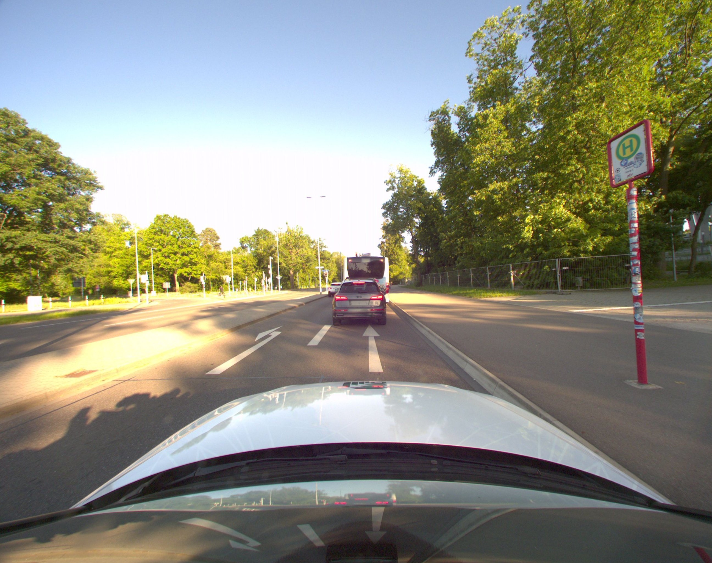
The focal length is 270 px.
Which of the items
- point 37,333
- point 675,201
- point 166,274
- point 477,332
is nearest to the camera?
point 477,332

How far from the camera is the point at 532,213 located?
19282mm

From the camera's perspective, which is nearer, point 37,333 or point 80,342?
point 80,342

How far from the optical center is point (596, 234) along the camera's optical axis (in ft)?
49.5

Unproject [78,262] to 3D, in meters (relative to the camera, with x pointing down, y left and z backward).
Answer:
(-1.86, 30.11, -28.36)

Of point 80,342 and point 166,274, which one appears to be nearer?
point 80,342

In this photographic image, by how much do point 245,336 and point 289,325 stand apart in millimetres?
2065

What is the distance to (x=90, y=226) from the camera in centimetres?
3238

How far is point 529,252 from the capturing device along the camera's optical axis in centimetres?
1834

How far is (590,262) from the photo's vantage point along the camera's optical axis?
16180 millimetres

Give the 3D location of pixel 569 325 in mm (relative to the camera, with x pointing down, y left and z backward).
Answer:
(1117, -5147, -6581)

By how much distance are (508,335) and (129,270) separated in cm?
8718

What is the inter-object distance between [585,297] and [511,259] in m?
6.98

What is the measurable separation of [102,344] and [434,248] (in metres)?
38.9

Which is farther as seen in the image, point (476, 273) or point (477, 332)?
point (476, 273)

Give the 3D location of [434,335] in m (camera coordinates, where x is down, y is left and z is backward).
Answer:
(1.38, -1.85, -6.68)

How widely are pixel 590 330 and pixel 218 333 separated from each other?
9495 mm

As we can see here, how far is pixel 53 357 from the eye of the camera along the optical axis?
5150mm

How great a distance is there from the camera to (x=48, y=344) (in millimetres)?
7129

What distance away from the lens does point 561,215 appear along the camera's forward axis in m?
17.5

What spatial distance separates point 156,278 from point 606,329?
87.3 m

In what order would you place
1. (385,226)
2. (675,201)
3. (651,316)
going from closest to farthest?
(651,316) < (675,201) < (385,226)

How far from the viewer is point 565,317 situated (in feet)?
25.3
